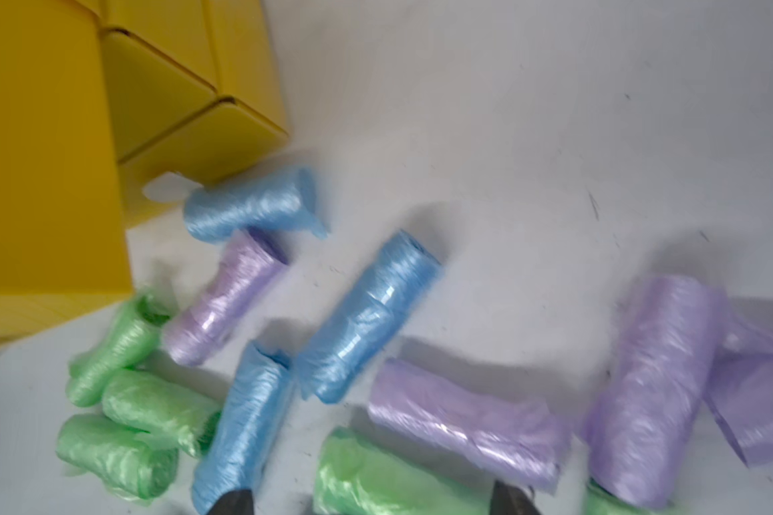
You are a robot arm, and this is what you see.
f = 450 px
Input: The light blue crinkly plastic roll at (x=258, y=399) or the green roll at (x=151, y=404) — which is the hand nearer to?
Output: the light blue crinkly plastic roll
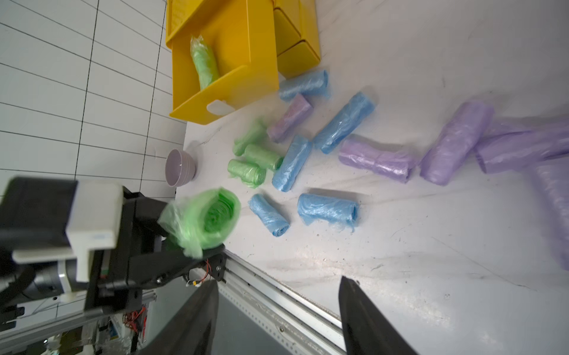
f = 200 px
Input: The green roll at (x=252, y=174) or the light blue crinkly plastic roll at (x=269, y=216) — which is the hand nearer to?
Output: the light blue crinkly plastic roll
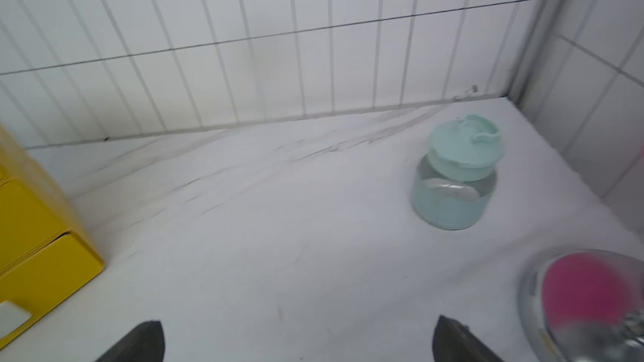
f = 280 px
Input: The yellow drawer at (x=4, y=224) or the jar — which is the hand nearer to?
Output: the jar
